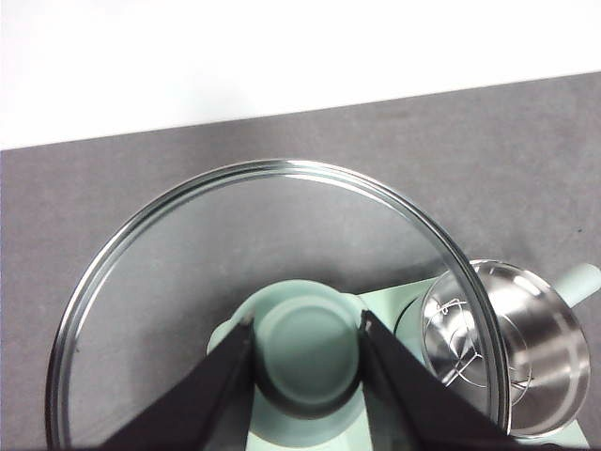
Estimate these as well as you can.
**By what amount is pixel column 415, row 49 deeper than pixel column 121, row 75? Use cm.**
That's about 10.4 centimeters.

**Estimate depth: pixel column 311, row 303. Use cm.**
Depth: 11.0 centimeters.

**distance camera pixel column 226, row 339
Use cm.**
Roughly 10.4 centimeters.

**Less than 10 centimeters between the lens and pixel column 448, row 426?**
yes

